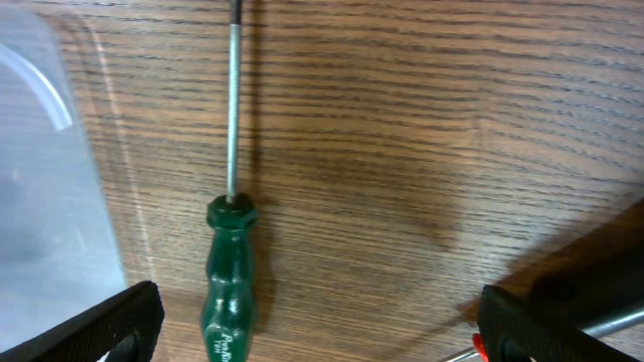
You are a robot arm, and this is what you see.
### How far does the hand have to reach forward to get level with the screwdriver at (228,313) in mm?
11mm.

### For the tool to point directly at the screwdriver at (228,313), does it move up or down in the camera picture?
Down.

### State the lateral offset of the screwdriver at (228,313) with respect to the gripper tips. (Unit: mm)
Left: 31mm.

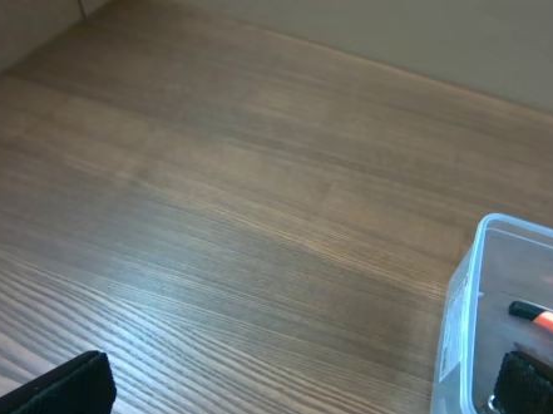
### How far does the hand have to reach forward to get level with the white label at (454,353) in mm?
163mm.

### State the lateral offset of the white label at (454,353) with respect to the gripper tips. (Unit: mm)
Right: 111mm.

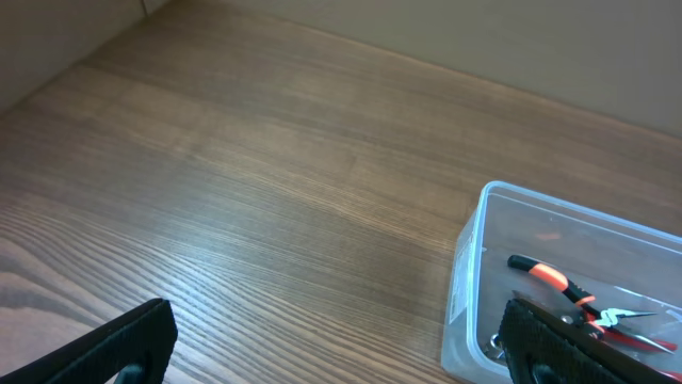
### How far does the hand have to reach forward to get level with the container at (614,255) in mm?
239mm.

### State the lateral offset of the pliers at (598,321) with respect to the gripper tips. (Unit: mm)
Right: 266mm.

